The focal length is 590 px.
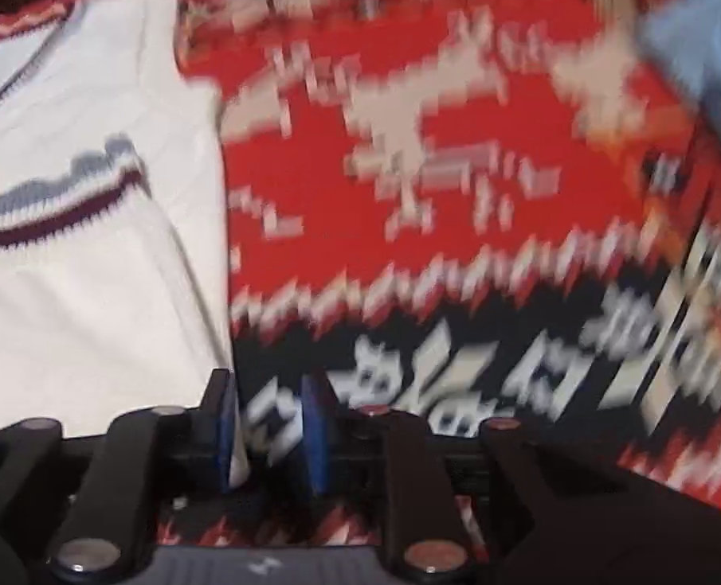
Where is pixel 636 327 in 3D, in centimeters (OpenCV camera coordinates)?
(9.9, 1.4, 19.5)

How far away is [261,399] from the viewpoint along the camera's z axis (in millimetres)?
197

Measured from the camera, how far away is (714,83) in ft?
0.990

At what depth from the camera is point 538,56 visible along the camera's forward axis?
29.4 cm

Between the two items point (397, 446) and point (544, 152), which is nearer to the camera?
point (397, 446)

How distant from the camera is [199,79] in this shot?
0.310 metres

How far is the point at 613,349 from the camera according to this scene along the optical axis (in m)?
0.192

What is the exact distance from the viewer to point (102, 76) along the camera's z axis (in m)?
0.332

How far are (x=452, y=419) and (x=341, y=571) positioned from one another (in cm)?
13.3

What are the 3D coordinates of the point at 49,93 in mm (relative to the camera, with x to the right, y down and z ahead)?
(-200, -129, 331)

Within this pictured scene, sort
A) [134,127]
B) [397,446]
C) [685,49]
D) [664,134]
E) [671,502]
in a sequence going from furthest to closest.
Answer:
[685,49], [134,127], [664,134], [397,446], [671,502]

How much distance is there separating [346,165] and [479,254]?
0.253ft

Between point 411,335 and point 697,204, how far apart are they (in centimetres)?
13.8

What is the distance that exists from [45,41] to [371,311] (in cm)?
35.8

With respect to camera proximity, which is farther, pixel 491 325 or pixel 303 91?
pixel 303 91

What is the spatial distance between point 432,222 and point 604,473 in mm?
167

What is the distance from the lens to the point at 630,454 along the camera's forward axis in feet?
0.557

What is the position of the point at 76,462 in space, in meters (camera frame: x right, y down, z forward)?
(-0.042, 0.027, 0.079)

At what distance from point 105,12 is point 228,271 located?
296mm

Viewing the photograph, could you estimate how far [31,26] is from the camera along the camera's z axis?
43.3 centimetres

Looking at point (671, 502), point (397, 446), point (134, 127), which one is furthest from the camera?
point (134, 127)

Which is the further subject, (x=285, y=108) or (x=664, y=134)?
(x=285, y=108)

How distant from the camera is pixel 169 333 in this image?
7.90 inches
